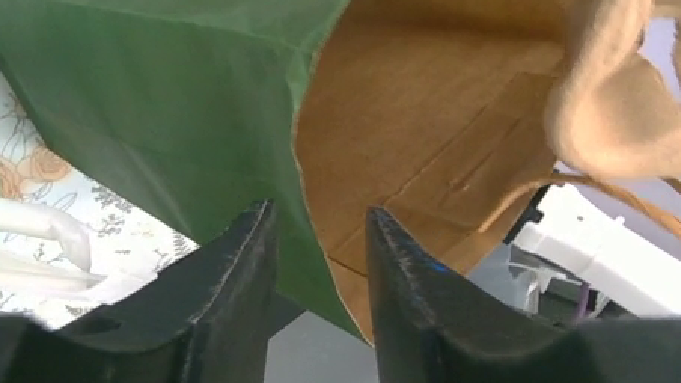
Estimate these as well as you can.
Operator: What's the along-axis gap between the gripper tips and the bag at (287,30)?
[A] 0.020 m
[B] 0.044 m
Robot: A
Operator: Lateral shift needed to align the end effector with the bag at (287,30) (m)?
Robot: left 0.007 m
